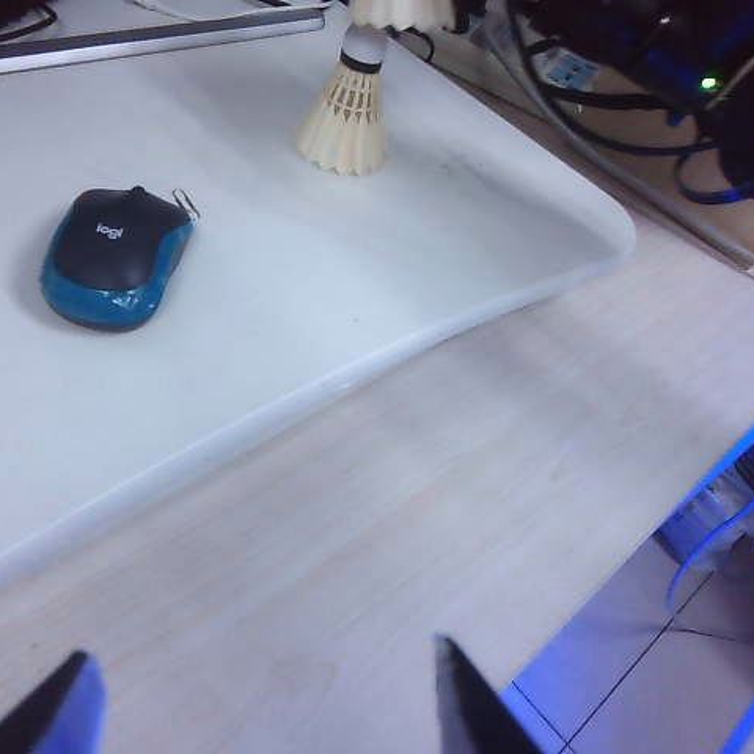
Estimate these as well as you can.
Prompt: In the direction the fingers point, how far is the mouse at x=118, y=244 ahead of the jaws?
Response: About 24.7 centimetres

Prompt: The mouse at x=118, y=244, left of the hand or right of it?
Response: Left

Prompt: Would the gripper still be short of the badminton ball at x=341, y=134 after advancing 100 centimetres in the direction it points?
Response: No

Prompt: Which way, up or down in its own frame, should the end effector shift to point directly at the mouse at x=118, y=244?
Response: Down

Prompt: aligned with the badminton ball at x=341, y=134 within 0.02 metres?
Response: Yes

